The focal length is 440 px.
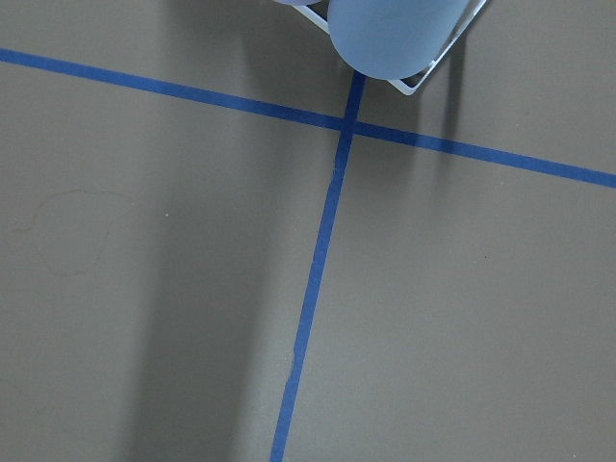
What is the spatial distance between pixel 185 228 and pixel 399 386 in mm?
208

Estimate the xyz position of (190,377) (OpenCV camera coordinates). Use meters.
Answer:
(-0.093, 0.117, 0.351)

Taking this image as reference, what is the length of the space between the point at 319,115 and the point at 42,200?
22.8cm

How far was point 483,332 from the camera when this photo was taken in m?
0.34

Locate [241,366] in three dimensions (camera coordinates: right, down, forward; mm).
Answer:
(-53, 108, 349)

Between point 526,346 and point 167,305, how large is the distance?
28.2cm

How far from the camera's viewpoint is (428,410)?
13.63 inches

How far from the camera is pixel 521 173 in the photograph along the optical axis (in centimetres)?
34.2

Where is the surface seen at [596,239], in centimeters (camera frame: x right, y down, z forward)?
(22.2, 0.8, 34.1)

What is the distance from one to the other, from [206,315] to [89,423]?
5.04 inches

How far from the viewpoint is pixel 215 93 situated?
13.65 inches

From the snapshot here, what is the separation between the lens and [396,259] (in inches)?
13.58

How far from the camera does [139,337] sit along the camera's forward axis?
351mm

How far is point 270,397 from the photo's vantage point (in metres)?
0.35

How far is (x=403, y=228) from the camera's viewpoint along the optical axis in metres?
0.34

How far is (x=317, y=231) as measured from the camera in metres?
0.35

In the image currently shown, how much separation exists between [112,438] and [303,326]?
0.18m
